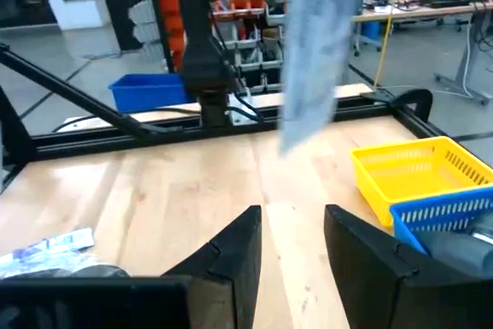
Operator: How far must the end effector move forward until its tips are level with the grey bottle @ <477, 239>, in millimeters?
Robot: 112mm
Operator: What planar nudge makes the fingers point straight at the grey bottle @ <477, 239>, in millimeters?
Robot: right 168mm; down 88mm
